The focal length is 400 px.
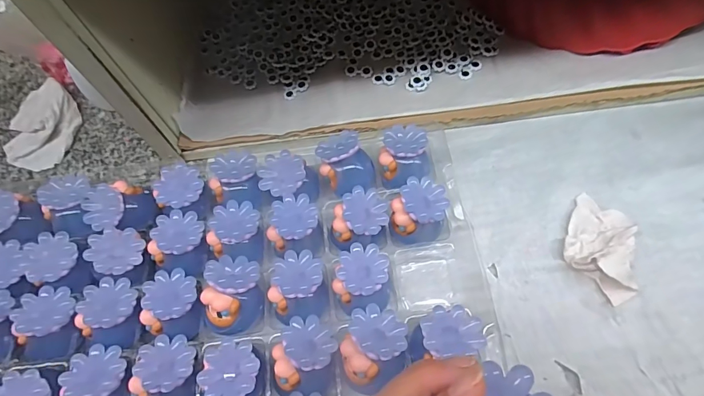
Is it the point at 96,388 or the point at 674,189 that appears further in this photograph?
the point at 674,189

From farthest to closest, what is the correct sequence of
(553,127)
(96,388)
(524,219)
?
1. (553,127)
2. (524,219)
3. (96,388)

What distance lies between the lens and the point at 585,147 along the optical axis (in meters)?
0.344

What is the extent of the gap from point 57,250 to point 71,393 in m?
0.112

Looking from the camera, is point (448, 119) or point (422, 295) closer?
point (422, 295)

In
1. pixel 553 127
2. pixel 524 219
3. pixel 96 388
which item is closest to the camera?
pixel 96 388

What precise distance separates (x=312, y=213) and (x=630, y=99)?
0.296 metres

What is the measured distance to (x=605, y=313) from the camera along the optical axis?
0.937ft

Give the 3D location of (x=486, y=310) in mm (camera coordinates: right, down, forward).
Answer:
(97, 81, 293)

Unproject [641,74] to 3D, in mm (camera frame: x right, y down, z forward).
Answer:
(254, -108, 356)

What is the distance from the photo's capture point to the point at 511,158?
0.348 metres

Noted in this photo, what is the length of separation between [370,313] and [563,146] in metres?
0.222

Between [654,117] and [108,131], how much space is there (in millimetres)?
526

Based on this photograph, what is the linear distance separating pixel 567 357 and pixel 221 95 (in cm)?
36.6

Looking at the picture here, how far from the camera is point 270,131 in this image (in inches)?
14.60

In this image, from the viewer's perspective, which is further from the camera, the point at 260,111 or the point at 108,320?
the point at 260,111

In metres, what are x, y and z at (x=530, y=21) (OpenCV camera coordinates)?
(0.168, -0.167, 0.383)

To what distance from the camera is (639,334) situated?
0.908 ft

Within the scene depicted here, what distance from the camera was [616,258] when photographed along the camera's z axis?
0.928 ft

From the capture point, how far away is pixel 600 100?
1.171 ft

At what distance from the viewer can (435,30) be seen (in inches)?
16.04

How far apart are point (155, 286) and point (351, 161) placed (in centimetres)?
16.8

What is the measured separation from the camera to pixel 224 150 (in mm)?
381
